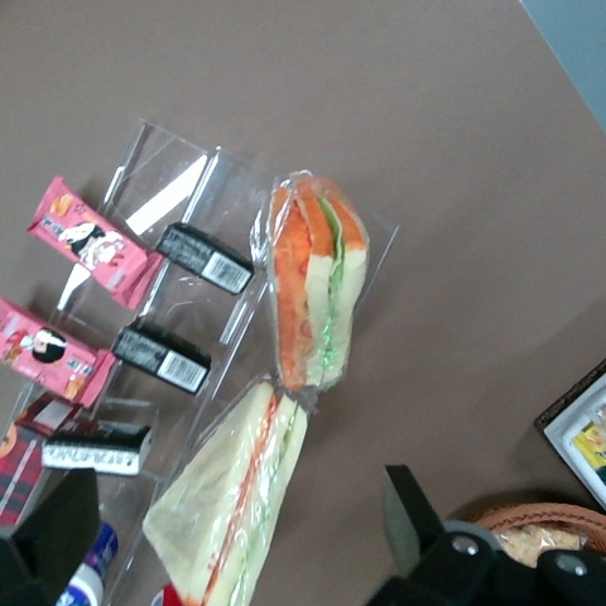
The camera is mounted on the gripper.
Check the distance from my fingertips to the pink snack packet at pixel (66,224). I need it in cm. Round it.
35

